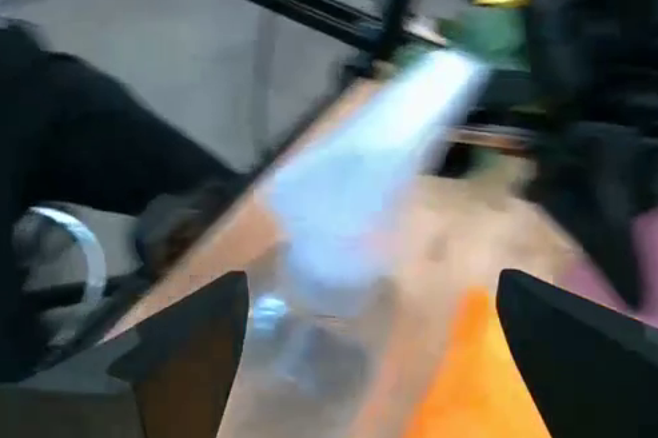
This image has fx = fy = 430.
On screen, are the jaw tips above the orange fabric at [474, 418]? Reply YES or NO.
YES.
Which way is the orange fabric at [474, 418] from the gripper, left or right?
right
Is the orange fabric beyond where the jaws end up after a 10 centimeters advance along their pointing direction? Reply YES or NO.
YES
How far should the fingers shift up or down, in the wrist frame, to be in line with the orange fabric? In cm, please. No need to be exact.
About 18 centimeters down.
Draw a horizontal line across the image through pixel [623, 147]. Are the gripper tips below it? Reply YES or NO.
YES.
